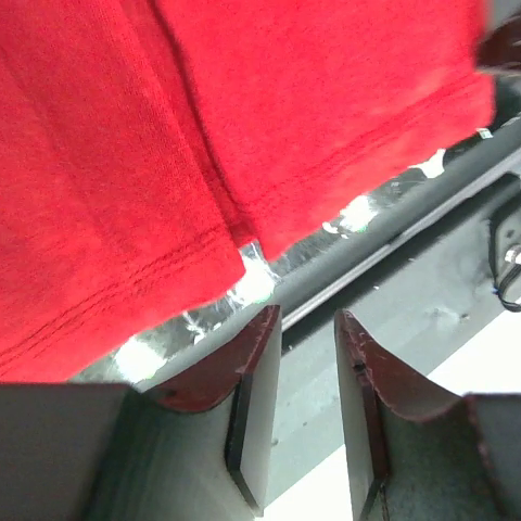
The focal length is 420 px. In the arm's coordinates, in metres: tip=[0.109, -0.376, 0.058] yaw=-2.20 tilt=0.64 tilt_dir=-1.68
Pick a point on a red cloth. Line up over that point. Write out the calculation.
Red cloth: pixel (145, 136)
Going straight down, the gripper lands at: (251, 261)
Offset right in the image ≈ -0.035 m
Offset up in the image ≈ 0.060 m
Image right, in the arm's axes = (cos(yaw), sin(yaw)) = (cos(-2.20), sin(-2.20)) = (-0.589, -0.808)
Image up, in the arm's axes = (-sin(yaw), cos(yaw)) = (0.808, -0.589)
Move = offset right × image right + offset up × image up = -0.035 × (-0.589, -0.808) + 0.060 × (0.808, -0.589) = (0.069, -0.007) m
New position = tip + move = (0.109, -0.376) + (0.069, -0.007) = (0.178, -0.383) m
Distance to move = √(0.069² + (-0.007)²) = 0.069 m
Lined up already (within 0.02 m)? 0.069 ≥ 0.02, so no
